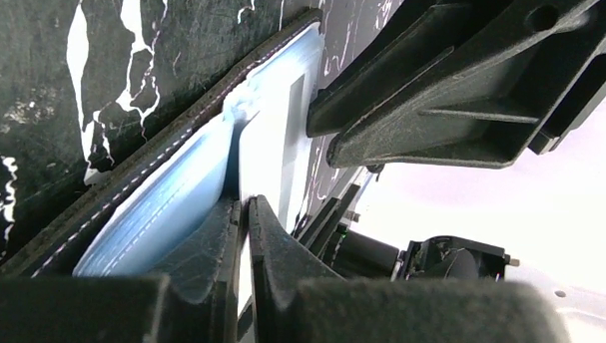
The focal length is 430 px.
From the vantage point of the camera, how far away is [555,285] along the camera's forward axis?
35.6 centimetres

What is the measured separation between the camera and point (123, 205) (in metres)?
0.084

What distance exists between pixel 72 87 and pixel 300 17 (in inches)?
4.28

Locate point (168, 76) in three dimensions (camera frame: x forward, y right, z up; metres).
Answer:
(0.096, -0.031, 0.022)

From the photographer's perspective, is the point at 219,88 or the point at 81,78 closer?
the point at 81,78

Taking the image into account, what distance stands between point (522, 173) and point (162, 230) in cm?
60.3

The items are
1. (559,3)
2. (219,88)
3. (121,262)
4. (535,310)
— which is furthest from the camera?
(559,3)

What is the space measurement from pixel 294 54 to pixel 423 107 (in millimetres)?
51

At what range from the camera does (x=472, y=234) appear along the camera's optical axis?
669 millimetres

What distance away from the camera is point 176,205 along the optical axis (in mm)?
106

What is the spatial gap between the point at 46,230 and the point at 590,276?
71.4cm

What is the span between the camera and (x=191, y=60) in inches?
4.07

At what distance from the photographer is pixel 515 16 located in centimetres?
14.9

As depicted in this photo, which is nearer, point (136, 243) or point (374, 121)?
point (136, 243)

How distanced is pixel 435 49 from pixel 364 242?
25.7cm

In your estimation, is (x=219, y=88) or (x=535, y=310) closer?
(x=535, y=310)

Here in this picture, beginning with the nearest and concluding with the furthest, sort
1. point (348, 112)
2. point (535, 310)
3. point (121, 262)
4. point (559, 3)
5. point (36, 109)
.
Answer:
point (535, 310) < point (36, 109) < point (121, 262) < point (559, 3) < point (348, 112)

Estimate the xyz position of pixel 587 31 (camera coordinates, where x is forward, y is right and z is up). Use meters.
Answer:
(0.155, 0.095, 0.048)

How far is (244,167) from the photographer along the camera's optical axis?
140 millimetres

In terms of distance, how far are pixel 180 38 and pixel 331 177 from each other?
0.257m

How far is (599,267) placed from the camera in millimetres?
622

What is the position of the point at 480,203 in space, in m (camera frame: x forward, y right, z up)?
(0.647, 0.249, -0.045)

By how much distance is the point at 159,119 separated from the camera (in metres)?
0.099
